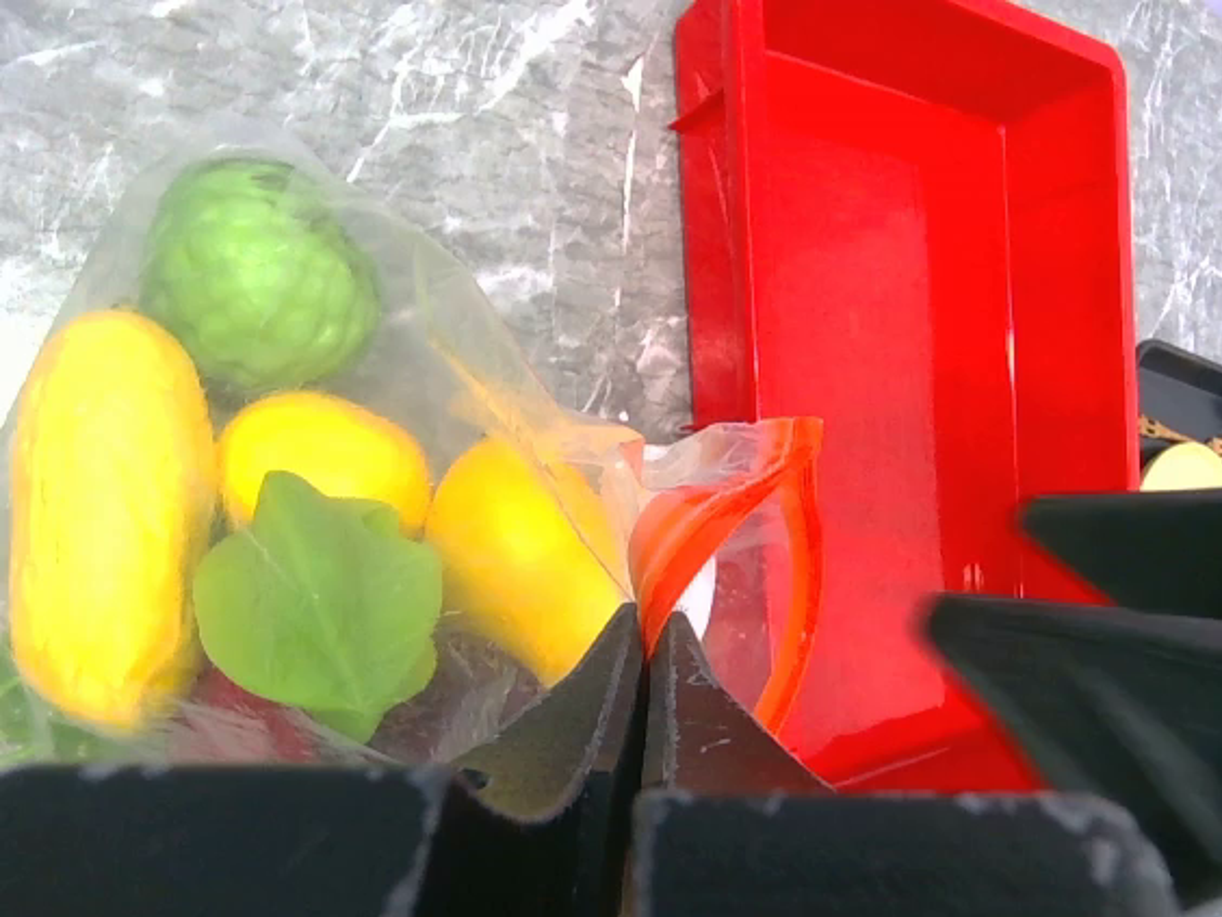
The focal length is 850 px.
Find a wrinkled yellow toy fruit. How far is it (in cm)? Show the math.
Location: (113, 482)
Edges: (99, 723), (123, 312)
Size in pixels = sqrt((123 - 99)^2 + (723 - 312)^2) = 412 px
Actual size: about 12.3 cm
Distance from the camera = focal length * actual size / size in pixels = 850 * 12.3 / 412 = 25.4 cm
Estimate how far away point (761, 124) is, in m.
0.351
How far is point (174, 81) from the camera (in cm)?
30.2
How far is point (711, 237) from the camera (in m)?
0.392
